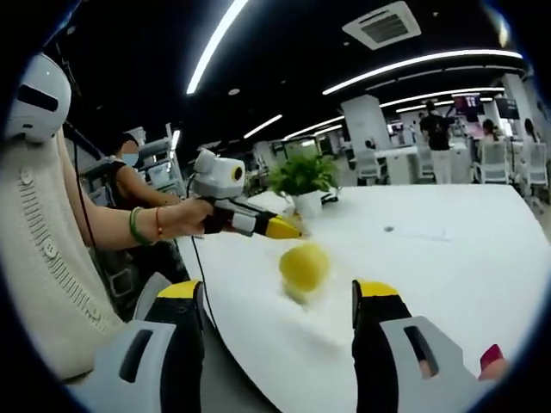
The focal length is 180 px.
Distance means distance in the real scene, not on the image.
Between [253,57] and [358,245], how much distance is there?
317.5cm

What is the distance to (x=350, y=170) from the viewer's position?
450.8 centimetres

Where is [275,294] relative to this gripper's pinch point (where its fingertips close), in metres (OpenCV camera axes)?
(-0.014, 0.182, 0.303)

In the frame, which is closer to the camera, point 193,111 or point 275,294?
point 275,294

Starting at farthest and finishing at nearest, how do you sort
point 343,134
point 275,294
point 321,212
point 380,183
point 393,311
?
point 343,134
point 380,183
point 321,212
point 275,294
point 393,311

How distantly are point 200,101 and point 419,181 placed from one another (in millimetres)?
4551

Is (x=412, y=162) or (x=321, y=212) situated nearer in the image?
(x=321, y=212)

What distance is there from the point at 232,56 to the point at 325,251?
3.056m

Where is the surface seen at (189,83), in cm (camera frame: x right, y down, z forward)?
(-132.5, -182.2, 209.5)

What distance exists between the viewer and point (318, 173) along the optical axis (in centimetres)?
85.6

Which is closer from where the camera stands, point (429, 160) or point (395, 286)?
point (395, 286)

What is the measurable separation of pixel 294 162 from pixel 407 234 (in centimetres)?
59.2

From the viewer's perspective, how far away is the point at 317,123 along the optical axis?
507.9 cm

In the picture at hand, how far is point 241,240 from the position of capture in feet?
2.867

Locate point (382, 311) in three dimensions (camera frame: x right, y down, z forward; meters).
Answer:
(0.049, 0.050, 0.063)

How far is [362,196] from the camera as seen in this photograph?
99.3cm

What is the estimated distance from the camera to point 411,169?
250.6 centimetres

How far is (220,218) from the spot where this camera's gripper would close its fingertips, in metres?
0.171

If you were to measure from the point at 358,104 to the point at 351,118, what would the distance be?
21.11 inches

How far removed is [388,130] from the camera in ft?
14.808

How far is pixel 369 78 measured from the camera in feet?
11.961

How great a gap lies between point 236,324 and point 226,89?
391.2 centimetres

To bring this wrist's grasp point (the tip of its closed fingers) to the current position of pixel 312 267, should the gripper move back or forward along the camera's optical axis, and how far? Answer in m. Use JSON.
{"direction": "forward", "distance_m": 0.116}

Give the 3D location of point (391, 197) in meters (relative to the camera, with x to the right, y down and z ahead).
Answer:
(0.606, -0.032, 0.828)

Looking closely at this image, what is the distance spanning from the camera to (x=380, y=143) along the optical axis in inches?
177.66

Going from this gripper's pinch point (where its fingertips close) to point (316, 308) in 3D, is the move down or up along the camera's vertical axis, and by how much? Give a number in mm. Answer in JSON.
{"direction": "down", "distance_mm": 175}

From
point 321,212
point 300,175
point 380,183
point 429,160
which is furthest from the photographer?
point 380,183
